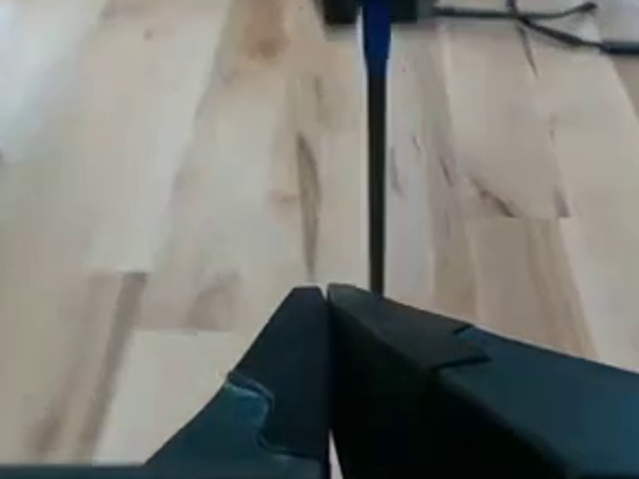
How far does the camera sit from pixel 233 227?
0.321 metres

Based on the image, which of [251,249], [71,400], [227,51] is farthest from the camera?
[227,51]

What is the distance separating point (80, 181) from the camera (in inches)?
13.88

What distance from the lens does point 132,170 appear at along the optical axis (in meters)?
0.355

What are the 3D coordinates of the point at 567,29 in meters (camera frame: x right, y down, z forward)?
(0.143, -0.122, 0.414)

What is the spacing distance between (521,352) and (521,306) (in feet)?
0.698

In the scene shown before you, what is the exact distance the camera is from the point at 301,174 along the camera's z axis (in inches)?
13.53

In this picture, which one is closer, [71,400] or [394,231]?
[71,400]

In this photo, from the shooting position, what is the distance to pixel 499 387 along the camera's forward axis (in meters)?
0.062

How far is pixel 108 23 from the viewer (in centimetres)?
47.1

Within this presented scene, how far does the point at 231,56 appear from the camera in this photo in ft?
1.400

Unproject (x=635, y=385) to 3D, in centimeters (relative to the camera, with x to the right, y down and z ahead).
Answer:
(2.7, 1.2, 6.4)

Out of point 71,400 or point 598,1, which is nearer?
point 71,400

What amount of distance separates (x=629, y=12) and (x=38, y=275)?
360 mm

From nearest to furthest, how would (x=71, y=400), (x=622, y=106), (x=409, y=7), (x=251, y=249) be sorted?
(x=409, y=7) < (x=71, y=400) < (x=251, y=249) < (x=622, y=106)

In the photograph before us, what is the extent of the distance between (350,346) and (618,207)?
256 mm

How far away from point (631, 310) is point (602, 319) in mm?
12

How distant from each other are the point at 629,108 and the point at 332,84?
0.152 m

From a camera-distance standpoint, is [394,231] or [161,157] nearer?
[394,231]

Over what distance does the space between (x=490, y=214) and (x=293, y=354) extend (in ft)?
0.813

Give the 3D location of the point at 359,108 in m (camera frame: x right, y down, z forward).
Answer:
(0.020, -0.070, 0.378)

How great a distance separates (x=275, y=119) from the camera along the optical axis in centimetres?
37.6

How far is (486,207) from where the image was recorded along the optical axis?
1.043 feet
